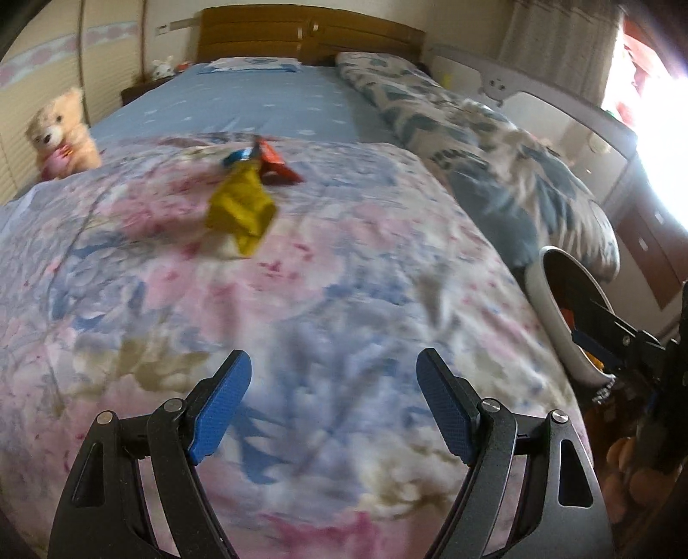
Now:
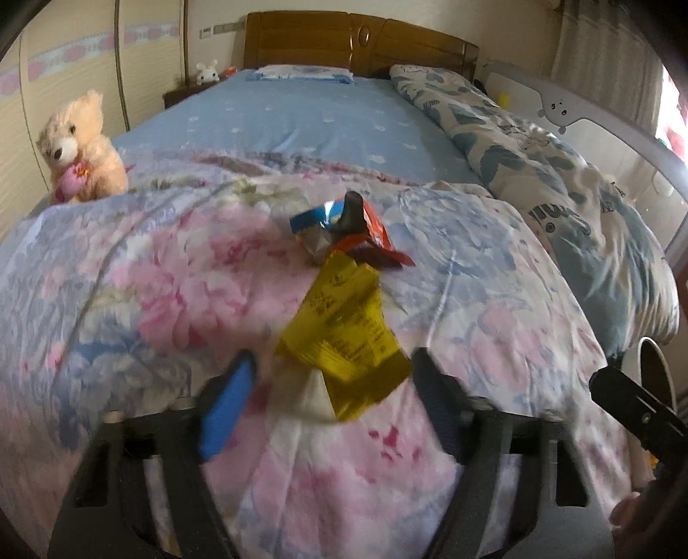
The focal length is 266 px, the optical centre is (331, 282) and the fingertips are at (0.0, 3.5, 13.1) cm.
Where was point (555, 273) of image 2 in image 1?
[439, 191]
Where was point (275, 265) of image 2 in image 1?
[211, 188]
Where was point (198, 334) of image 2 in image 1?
[160, 225]
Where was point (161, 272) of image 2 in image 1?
[135, 202]
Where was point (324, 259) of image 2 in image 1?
[238, 172]
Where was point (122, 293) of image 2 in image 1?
[108, 217]
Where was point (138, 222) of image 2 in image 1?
[117, 179]
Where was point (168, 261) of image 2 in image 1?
[140, 195]
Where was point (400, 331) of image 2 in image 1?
[289, 214]
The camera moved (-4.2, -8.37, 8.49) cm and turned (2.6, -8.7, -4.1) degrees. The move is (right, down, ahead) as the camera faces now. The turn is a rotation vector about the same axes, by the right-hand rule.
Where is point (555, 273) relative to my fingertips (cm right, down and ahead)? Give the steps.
In image 1: (439, 191)
Lens distortion: too large to triangulate
Depth by eye: about 20.8 cm
Right of the camera: about 23.8 cm
Down from the camera: about -1.0 cm
Offset = (right, down, depth) - fingertips = (23.8, -1.0, 20.8) - (0.0, 3.5, 13.1) = (23.8, -4.5, 7.7) cm
Between the fingers? no
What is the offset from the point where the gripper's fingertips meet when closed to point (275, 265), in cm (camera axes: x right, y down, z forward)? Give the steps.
In image 1: (211, 188)
Lens distortion: too large to triangulate
Depth by eye: about 18.5 cm
Right of the camera = (x - centre x) * depth / focal length = (275 - 331) * 18.5 / 266 = -3.9 cm
Down from the camera = (y - centre y) * depth / focal length = (265 - 282) * 18.5 / 266 = -1.2 cm
Offset = (right, down, depth) - fingertips = (-3.9, -1.2, 18.5) - (0.0, 3.5, 13.1) = (-3.9, -4.7, 5.4) cm
Between the fingers? no
